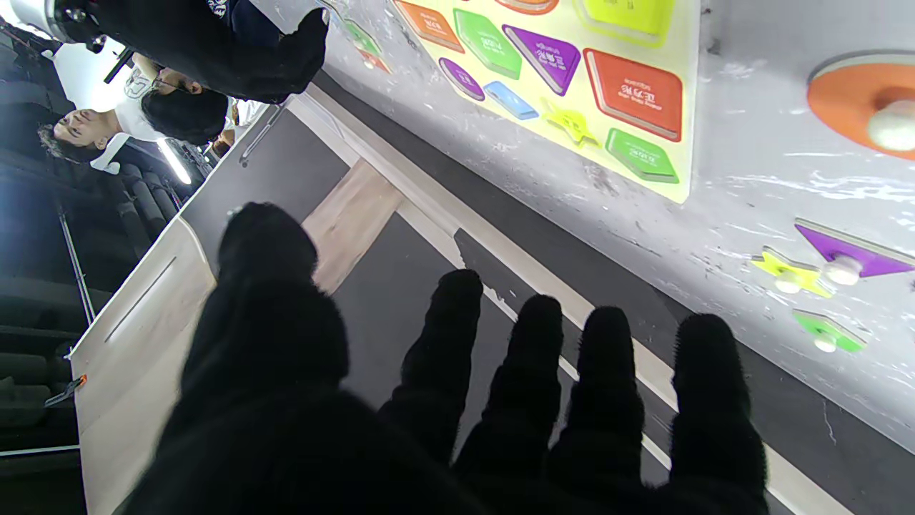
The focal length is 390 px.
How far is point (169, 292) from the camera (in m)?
0.953
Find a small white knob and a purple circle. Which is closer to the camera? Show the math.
Small white knob: at (891, 127), depth ≈ 10.3 cm
Purple circle: at (455, 74), depth ≈ 30.0 cm
Compare the depths: 10.3 < 30.0
Closer: small white knob
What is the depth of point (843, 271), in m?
0.179
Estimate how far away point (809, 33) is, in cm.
10.8
